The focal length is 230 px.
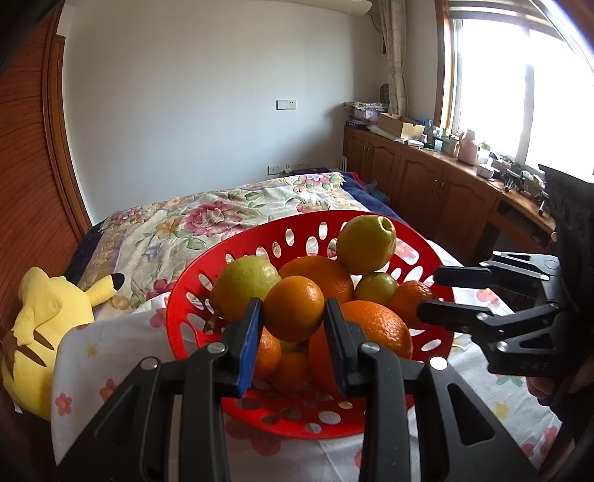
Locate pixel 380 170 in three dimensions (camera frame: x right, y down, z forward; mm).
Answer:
(687, -608, 1686)

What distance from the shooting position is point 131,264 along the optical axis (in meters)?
0.680

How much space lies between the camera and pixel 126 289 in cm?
58.7

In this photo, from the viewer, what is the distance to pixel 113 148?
4.217 feet

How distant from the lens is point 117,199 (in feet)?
5.035

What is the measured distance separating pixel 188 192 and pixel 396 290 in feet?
6.504

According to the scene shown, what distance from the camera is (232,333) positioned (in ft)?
0.305

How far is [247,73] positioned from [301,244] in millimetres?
1794

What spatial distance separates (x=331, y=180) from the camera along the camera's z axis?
1268 mm

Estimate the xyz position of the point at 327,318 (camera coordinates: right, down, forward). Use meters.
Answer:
(0.016, 0.035, 0.106)

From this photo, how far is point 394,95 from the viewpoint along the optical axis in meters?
1.492

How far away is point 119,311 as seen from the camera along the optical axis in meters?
0.519

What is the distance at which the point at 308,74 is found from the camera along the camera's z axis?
1.539 metres

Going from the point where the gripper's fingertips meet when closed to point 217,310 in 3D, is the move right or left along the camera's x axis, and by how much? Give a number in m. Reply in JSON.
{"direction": "left", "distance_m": 0.066}

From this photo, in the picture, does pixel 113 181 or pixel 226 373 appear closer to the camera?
pixel 226 373

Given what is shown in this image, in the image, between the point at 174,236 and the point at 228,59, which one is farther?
the point at 228,59

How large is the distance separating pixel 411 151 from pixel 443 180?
320mm

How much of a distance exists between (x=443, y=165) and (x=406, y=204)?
45.5 cm

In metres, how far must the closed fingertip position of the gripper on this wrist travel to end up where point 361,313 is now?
0.049

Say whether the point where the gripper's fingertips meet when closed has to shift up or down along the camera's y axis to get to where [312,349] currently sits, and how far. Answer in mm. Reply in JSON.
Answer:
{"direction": "down", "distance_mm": 40}

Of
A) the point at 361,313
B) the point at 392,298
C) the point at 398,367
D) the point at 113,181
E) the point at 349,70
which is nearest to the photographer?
the point at 398,367

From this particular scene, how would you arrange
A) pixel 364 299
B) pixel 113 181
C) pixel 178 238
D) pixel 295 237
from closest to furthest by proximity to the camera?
1. pixel 364 299
2. pixel 295 237
3. pixel 178 238
4. pixel 113 181

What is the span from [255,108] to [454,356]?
6.380 feet

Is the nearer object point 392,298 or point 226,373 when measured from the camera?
point 226,373

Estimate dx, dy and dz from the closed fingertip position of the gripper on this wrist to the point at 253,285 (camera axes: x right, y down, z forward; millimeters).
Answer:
(-34, -2, 51)

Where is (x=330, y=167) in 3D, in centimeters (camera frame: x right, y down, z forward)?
(35.1, -77.9, 216.7)

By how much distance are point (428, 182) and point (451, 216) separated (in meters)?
0.268
